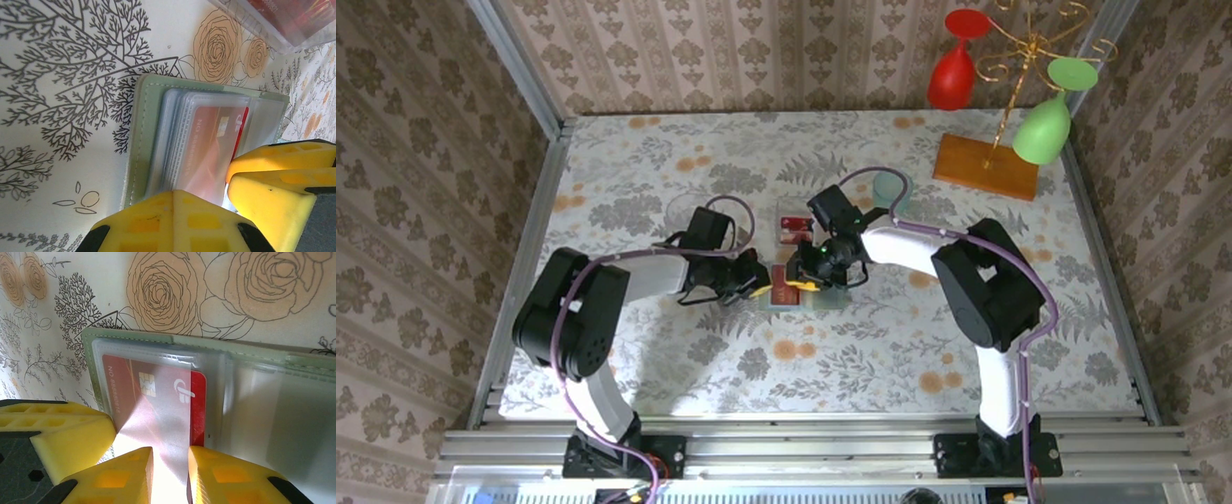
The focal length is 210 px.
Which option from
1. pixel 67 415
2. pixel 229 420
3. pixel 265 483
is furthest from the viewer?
pixel 67 415

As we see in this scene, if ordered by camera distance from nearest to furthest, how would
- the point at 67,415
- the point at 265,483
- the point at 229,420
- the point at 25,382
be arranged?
the point at 265,483, the point at 229,420, the point at 67,415, the point at 25,382

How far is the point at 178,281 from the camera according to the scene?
0.255 feet

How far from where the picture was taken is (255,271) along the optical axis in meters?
0.062

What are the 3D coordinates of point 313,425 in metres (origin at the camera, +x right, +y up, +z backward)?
(0.047, -0.016, -0.067)

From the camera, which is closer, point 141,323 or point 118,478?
point 118,478

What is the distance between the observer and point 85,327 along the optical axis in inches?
4.86

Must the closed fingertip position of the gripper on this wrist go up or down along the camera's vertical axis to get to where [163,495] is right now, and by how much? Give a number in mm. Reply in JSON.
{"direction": "down", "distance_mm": 37}

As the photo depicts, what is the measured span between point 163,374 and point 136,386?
0.065ft

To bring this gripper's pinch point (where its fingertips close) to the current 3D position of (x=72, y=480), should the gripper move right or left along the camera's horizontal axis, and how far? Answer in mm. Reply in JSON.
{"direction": "left", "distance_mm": 31}

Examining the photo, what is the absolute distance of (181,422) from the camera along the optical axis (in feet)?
0.300

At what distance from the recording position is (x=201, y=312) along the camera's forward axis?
77 millimetres

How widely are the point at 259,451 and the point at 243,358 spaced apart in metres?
0.039

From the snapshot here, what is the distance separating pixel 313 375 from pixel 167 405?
0.056 meters

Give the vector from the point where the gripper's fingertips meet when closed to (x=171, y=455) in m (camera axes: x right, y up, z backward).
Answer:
(0.000, -0.004, -0.011)

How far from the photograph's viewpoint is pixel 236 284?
2.61 inches

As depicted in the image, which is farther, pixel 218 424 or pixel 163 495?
pixel 163 495

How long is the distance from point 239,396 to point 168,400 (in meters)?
0.030

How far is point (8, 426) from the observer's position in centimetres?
9.4

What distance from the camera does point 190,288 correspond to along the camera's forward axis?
0.076 m

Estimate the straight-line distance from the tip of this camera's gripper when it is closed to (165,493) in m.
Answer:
0.044

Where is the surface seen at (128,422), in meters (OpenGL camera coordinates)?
(-0.023, -0.025, -0.114)

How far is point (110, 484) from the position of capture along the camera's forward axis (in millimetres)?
69

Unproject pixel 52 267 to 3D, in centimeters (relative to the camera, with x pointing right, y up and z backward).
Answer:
(-7.0, 6.5, -12.1)

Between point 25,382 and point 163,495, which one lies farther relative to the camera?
point 25,382

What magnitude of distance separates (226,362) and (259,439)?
3.4 centimetres

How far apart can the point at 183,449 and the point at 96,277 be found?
0.095 m
